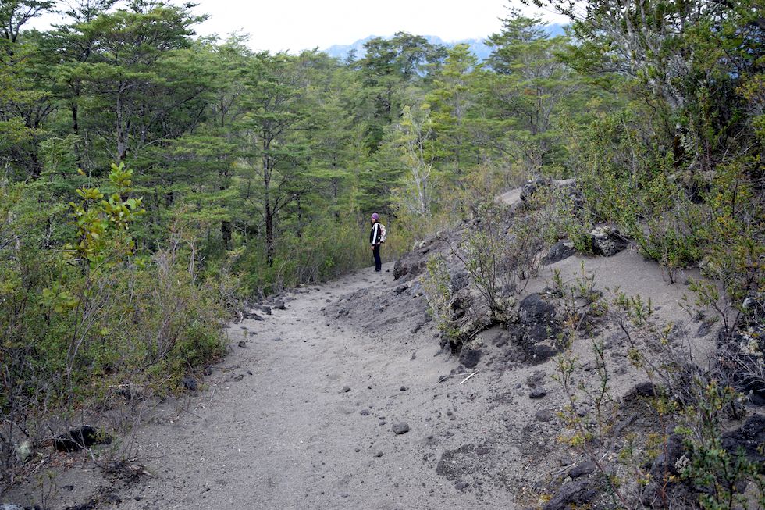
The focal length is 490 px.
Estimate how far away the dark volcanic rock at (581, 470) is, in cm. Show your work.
Endpoints: (567, 473), (595, 465)
True size ≈ 17.8 cm
Size in the image = sqrt((595 - 567)^2 + (473 - 465)^2) = 29 px
Depth = focal length * true size / size in the image = 490 * 17.8 / 29 = 300.8 cm
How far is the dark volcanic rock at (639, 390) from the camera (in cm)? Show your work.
Endpoints: (624, 395), (656, 387)
True size ≈ 22.2 cm
Size in the image = sqrt((656 - 624)^2 + (395 - 387)^2) = 33 px
Depth = focal length * true size / size in the image = 490 * 22.2 / 33 = 329.6 cm
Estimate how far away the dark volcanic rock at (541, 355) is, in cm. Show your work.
Endpoints: (525, 353), (558, 352)
True size ≈ 29.1 cm
Size in the image = sqrt((558 - 525)^2 + (353 - 352)^2) = 33 px
Depth = focal length * true size / size in the image = 490 * 29.1 / 33 = 432.1 cm
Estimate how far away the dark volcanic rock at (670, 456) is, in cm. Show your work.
Endpoints: (682, 437), (658, 479)
True size ≈ 26.2 cm
Size in the image = sqrt((682 - 658)^2 + (479 - 437)^2) = 48 px
Depth = focal length * true size / size in the image = 490 * 26.2 / 48 = 267.5 cm
